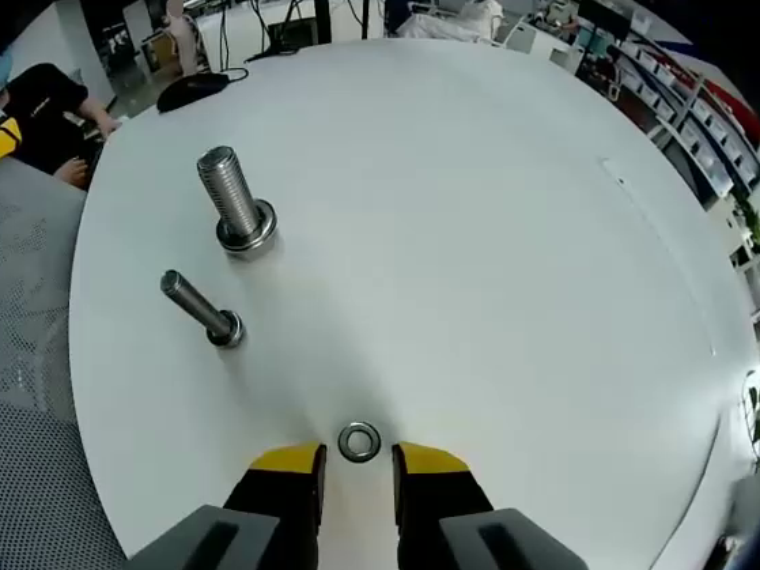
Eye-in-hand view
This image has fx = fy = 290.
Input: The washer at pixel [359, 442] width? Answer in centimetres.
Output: 2.0 cm
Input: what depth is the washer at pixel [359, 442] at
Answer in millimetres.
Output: 125 mm
